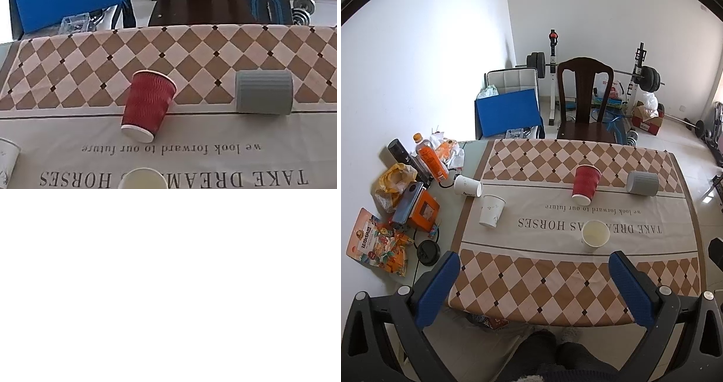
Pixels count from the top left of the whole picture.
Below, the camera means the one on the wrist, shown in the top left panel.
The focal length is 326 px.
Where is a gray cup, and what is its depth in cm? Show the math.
Pixel: (264, 92)
Opposite edges: (235, 92), (293, 93)
Apparent span = sqrt((293 - 235)**2 + (93 - 92)**2) = 58 px
Real span ~ 10.2 cm
Distance = focal length * real span / apparent span = 326 * 10.2 / 58 = 57.3 cm
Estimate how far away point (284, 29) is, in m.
0.752
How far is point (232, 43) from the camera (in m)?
0.722
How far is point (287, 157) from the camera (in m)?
0.566
